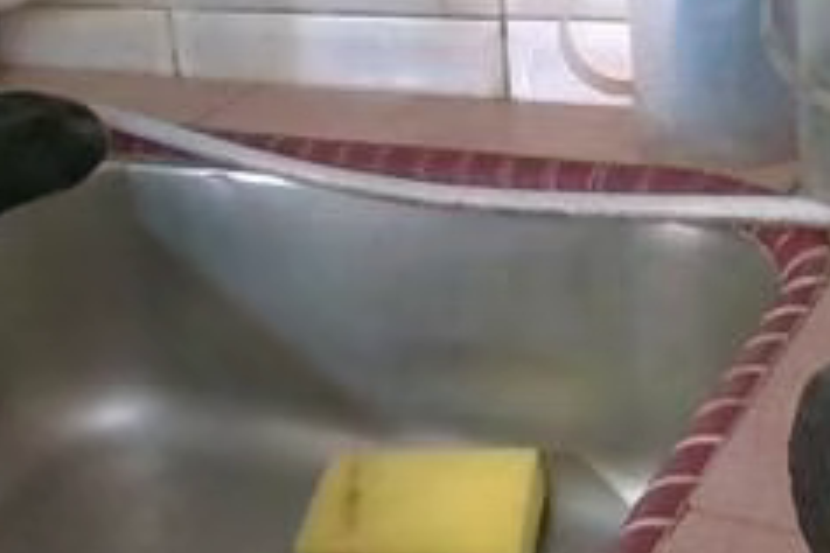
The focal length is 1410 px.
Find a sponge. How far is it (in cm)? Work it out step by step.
Position in the image: (443, 519)
Opposite edges: (306, 523), (537, 523)
Apparent size = 537 - 306 = 231 px
True size ≈ 9.7 cm
Distance from the camera = focal length * true size / apparent size = 1410 * 9.7 / 231 = 59.2 cm
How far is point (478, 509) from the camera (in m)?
0.579
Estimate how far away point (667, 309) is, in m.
0.520
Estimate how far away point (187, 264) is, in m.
0.676
